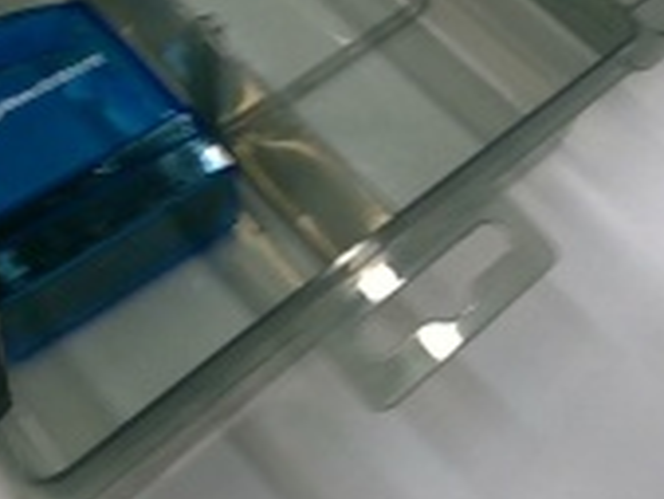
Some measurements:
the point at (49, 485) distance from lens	4 inches
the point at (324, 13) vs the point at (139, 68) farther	The point at (324, 13)
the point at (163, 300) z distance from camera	7 inches
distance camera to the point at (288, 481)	6 inches
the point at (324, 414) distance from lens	6 inches
